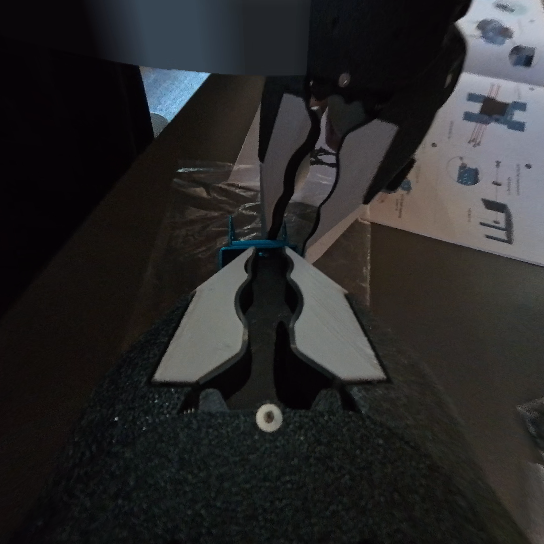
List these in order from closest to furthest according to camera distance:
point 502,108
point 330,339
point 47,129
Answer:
point 330,339 → point 47,129 → point 502,108

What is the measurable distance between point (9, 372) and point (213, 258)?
0.521 feet

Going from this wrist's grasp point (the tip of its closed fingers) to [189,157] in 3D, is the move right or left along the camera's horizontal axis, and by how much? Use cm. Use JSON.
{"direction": "left", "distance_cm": 7.7}

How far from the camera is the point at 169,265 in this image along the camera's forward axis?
0.184m

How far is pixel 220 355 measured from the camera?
0.229 feet

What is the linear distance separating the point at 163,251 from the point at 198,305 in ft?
0.391

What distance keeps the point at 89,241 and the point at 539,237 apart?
0.383 metres

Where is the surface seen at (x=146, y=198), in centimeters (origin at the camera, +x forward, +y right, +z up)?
(20.1, -11.1, 6.5)

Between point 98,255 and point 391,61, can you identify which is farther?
point 98,255

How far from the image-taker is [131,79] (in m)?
0.228

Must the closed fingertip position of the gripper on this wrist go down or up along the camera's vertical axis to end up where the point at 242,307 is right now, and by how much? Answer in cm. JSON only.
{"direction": "down", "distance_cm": 3.1}

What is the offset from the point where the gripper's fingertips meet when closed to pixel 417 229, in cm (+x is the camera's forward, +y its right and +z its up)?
(4.6, 12.7, 2.2)

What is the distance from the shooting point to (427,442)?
0.051 meters

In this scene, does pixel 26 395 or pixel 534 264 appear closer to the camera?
pixel 26 395

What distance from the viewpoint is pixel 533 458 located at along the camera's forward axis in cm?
15.0

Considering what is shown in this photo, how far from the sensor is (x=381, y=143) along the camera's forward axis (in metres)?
0.120

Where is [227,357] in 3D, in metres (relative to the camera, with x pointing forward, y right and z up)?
(0.069, -0.013, -0.026)

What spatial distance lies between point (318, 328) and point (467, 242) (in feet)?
0.644

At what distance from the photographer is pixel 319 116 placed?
15.1 centimetres

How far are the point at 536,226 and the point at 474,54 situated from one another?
0.676 ft

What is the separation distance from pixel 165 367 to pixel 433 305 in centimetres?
19.5

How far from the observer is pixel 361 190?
13.1 cm

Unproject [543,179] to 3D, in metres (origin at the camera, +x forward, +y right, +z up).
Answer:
(0.215, 0.256, 0.087)

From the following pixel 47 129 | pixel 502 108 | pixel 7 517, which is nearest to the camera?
pixel 7 517

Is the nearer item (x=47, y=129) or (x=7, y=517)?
(x=7, y=517)

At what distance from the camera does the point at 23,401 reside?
153mm

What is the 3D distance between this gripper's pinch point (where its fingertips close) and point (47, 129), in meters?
0.186
